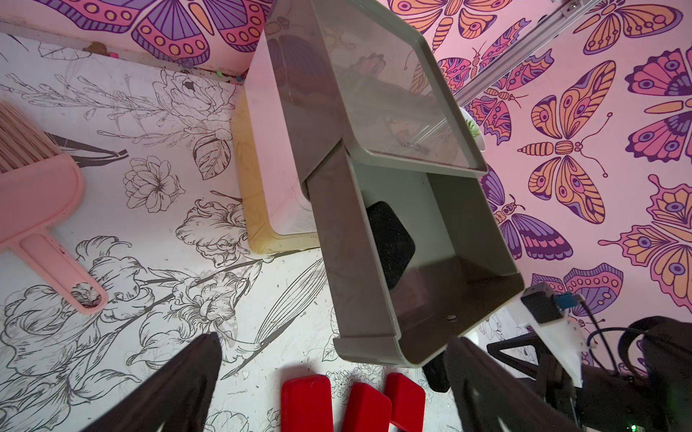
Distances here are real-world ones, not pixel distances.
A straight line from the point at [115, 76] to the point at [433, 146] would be 14.7 in long.
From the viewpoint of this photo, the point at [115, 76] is 11.5 in away.
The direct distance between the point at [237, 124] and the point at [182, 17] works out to 5.9 in.
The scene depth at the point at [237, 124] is 12.8 in.
